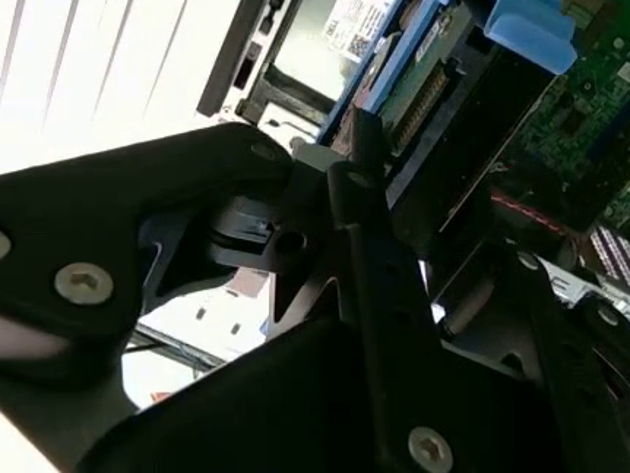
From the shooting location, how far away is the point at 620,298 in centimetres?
33.9

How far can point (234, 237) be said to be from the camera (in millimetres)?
108

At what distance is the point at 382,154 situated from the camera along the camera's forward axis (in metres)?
0.130

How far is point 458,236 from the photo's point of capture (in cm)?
13.2

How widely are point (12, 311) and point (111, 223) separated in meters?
0.019

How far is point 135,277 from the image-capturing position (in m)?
0.076

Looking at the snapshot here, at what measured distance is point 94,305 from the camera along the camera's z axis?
0.071 meters

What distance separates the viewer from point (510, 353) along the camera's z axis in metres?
0.099

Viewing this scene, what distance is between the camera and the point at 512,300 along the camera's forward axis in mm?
104

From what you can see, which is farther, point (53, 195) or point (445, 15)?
point (445, 15)

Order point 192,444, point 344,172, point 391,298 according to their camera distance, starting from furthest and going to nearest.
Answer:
point 344,172, point 391,298, point 192,444

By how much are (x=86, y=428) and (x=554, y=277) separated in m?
0.311

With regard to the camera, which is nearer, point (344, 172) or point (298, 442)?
point (298, 442)

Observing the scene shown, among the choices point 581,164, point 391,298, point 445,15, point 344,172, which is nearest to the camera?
point 391,298

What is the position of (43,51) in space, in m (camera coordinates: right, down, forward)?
(-0.224, -0.153, 0.493)

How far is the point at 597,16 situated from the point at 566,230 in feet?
0.572

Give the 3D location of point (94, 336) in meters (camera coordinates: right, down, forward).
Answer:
(-0.025, 0.011, 0.068)

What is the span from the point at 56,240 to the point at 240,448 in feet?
0.116

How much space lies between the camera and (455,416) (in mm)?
70

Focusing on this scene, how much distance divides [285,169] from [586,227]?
0.361 m

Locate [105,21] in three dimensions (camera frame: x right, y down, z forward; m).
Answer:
(-0.166, -0.172, 0.470)

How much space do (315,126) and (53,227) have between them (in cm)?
24.0

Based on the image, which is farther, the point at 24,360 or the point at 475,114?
the point at 475,114
